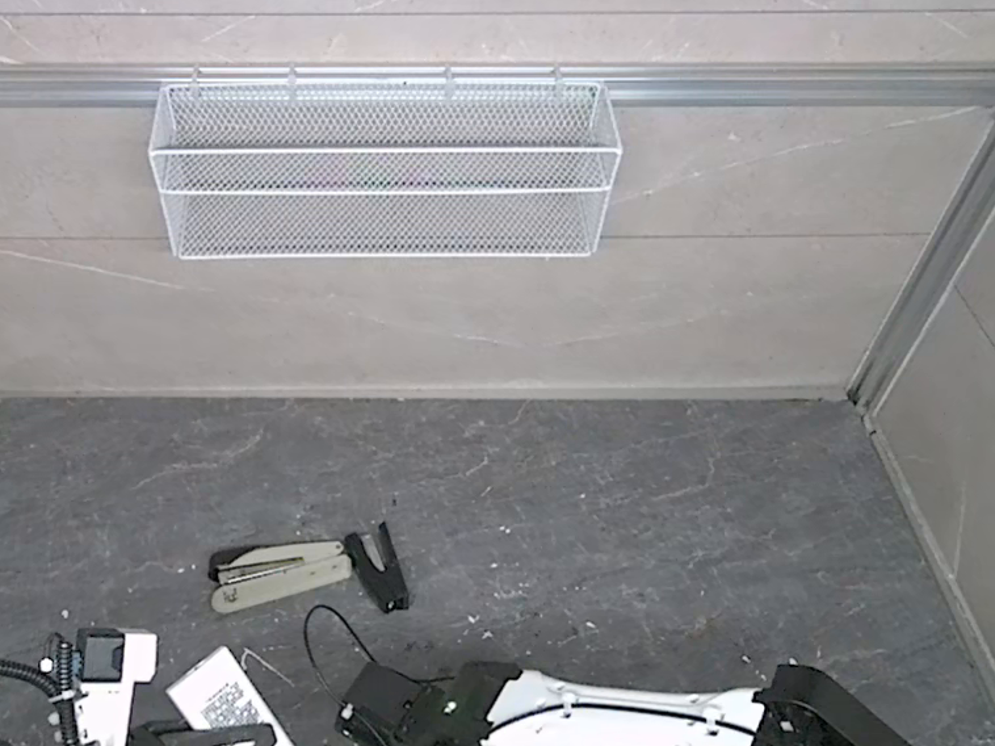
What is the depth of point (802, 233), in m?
1.09
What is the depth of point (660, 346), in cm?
121.1
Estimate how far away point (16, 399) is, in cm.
122.7
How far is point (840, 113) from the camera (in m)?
0.97
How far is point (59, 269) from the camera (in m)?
1.11
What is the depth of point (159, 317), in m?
1.17
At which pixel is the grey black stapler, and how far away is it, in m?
(247, 574), 1.030 m
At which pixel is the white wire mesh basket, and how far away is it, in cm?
(232, 183), 89.8 cm
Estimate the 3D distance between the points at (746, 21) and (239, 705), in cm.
77.5
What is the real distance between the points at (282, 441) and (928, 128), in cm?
78.3
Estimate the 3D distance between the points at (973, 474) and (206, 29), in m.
0.96
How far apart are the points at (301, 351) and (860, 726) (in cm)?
83.0
